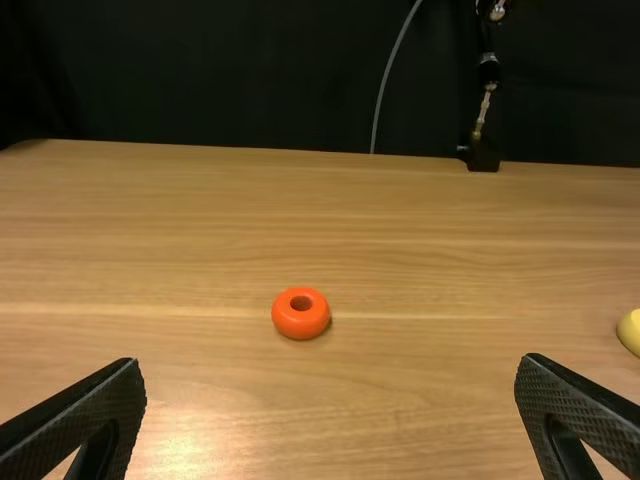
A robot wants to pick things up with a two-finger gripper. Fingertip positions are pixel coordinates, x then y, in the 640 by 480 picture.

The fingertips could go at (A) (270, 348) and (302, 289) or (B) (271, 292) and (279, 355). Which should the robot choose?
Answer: A

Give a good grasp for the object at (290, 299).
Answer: [[258, 317], [341, 321]]

